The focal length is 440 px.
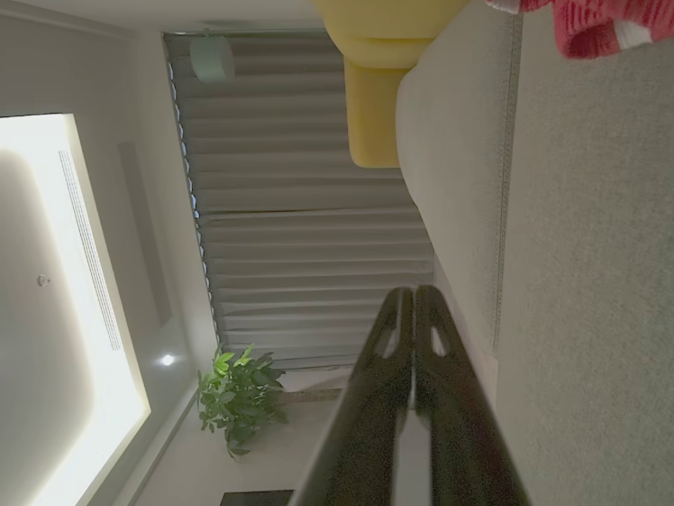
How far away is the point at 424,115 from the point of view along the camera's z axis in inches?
43.12

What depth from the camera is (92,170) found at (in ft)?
10.320

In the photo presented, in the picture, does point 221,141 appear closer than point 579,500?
No

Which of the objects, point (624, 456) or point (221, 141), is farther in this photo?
point (221, 141)

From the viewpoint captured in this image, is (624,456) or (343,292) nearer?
(624,456)

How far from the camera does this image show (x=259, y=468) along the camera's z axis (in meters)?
3.238

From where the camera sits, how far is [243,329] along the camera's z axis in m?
4.278

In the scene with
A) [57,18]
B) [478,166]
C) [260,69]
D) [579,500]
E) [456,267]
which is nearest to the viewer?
[579,500]

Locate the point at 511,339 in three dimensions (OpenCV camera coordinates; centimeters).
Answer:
(14.8, 7.4, 35.9)

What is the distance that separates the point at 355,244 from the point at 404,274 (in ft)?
1.688

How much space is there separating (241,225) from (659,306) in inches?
154.68

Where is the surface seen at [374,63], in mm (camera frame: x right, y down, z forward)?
(185, -923, 2184)

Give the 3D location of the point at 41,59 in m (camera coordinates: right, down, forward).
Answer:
(-1.645, -1.085, 2.757)

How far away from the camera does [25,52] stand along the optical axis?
2.645 meters

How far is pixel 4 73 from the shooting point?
251.9 centimetres

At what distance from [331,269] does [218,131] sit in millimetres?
1447

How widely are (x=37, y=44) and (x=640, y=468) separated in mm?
3360

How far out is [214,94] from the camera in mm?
3654

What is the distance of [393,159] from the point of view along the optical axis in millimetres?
2861

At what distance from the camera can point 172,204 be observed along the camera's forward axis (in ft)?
12.592

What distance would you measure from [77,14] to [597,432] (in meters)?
3.428

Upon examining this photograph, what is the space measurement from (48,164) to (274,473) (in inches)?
92.67

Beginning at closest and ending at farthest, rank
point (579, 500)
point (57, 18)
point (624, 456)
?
point (624, 456)
point (579, 500)
point (57, 18)
